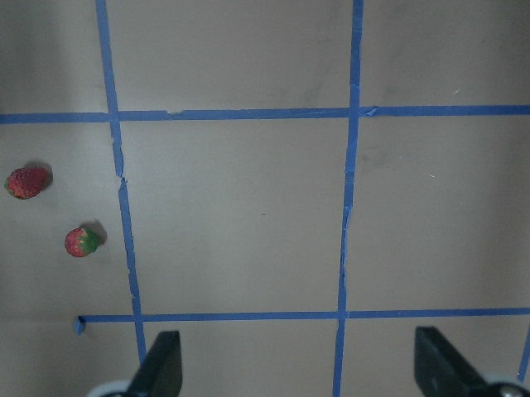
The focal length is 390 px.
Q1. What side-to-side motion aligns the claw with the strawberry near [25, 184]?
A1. Something like 10.0 inches left.

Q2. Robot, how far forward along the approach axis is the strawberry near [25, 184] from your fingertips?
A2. Still 8.8 inches.

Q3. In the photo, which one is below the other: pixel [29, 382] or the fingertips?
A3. In the photo, pixel [29, 382] is below the fingertips.

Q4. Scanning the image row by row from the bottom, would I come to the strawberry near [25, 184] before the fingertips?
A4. No.

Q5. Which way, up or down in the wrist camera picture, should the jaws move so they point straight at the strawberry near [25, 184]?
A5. Direction: up.

